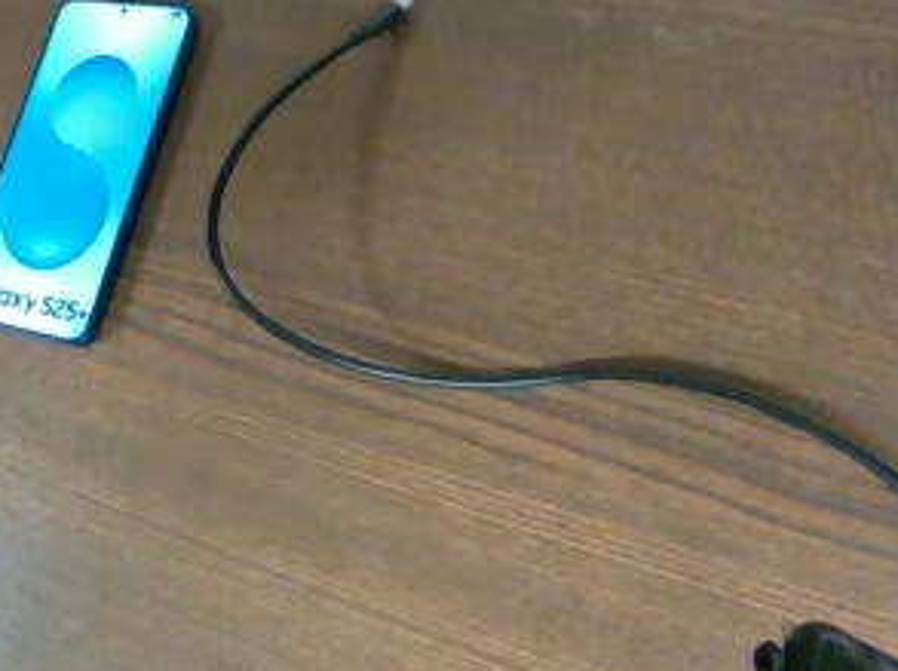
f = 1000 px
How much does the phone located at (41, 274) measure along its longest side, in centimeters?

15.7 cm.

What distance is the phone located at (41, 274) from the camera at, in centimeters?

43.1 cm.

